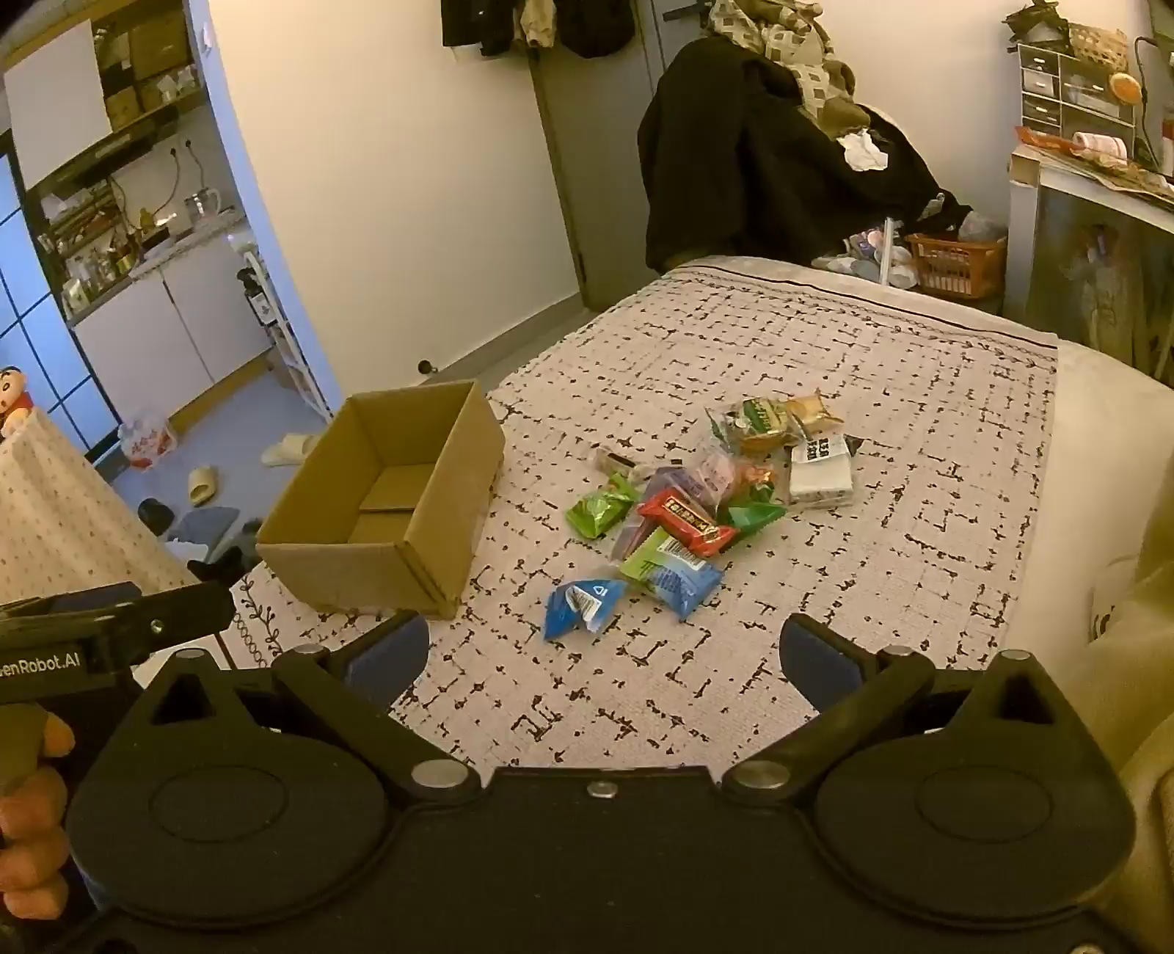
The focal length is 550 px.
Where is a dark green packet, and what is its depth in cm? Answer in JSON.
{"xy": [605, 505], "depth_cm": 44.9}
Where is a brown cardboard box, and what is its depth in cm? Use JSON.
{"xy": [376, 525], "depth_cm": 51.6}
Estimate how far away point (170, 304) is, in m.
1.787
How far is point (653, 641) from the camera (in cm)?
35.6
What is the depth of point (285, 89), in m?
0.938
